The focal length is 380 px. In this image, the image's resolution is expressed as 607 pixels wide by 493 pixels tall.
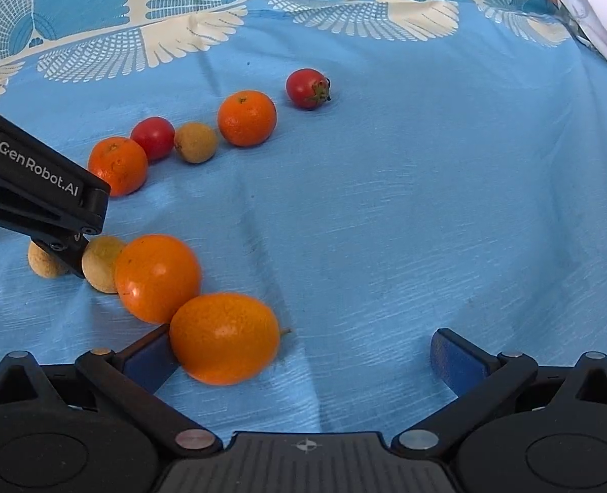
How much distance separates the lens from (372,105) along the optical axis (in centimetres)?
26.7

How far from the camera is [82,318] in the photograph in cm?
14.8

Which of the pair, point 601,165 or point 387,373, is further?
point 601,165

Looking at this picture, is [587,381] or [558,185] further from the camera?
[558,185]

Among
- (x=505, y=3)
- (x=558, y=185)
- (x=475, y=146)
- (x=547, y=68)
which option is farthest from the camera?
(x=505, y=3)

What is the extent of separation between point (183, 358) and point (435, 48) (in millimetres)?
397

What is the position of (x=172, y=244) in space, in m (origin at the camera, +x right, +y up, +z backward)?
(-0.053, 0.001, -0.146)

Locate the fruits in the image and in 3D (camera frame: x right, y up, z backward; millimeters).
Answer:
(309, 88), at (4, 112, -252)

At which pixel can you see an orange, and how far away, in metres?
[224, 338], 0.124 metres

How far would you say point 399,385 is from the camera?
0.135 meters

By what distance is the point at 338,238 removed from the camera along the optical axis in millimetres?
184

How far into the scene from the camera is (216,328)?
124 millimetres

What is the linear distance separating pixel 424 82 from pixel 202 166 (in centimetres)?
20.9

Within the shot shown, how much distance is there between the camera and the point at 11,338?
138 mm

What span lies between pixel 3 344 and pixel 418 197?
0.232 meters

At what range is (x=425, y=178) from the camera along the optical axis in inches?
8.51

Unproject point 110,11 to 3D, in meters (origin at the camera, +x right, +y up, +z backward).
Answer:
(-0.248, 0.299, -0.371)

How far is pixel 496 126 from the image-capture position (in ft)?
0.863

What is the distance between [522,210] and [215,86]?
0.241 meters
